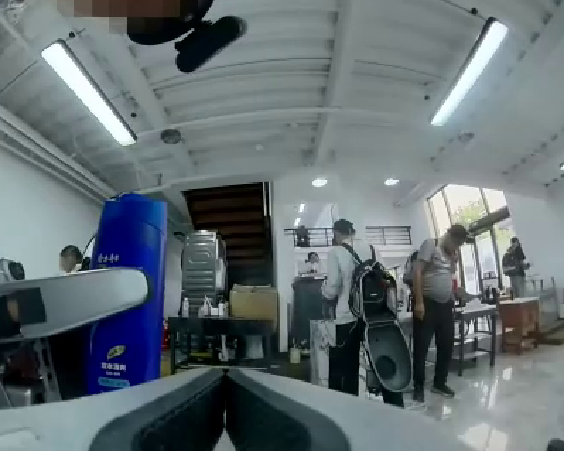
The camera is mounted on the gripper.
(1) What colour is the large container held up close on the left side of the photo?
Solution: Blue
(2) Need to know if the bottle seen at (127, 335) is further from the camera than pixel (293, 306).
Solution: Nope
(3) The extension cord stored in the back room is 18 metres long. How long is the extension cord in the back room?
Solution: 18 metres
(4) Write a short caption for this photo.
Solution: People standing in a bright, white-walled workspace
(5) Give me the depth of pixel (257, 355).
Solution: 224.5 centimeters
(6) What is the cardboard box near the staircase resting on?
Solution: The cardboard box is on a dark table.
